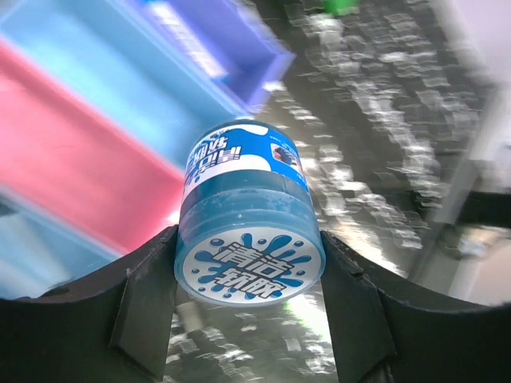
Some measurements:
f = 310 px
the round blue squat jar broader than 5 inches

No.

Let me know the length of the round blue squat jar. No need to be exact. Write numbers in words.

Four inches.

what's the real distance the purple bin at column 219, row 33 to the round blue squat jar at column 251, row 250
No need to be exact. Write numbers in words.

Ten inches.

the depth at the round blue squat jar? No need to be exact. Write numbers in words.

Five inches.

